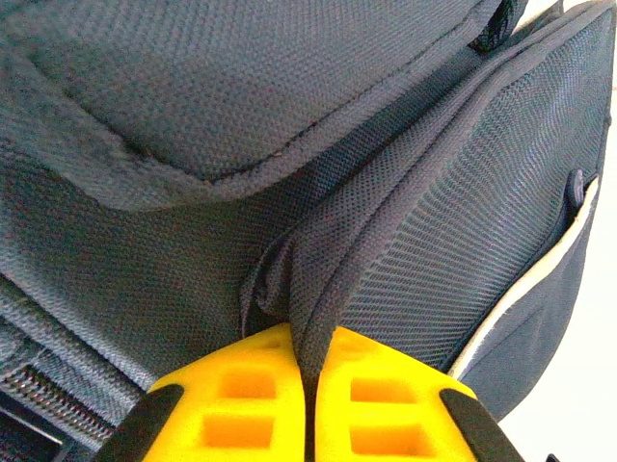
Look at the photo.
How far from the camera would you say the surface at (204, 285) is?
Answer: The surface at (204, 285) lies at roughly 9.2 centimeters from the camera.
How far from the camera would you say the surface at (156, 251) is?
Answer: The surface at (156, 251) lies at roughly 8.5 centimeters from the camera.
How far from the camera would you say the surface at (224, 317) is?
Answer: The surface at (224, 317) lies at roughly 9.6 centimeters from the camera.
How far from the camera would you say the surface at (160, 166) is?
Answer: The surface at (160, 166) lies at roughly 6.4 centimeters from the camera.
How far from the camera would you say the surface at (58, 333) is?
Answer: The surface at (58, 333) lies at roughly 7.9 centimeters from the camera.
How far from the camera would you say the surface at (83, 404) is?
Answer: The surface at (83, 404) lies at roughly 8.7 centimeters from the camera.
